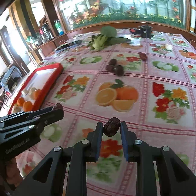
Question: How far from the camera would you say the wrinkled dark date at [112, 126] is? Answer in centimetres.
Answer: 11.4 cm.

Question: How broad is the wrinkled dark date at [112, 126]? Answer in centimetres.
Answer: 1.9 cm.

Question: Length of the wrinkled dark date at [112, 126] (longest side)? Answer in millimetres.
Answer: 27 mm.

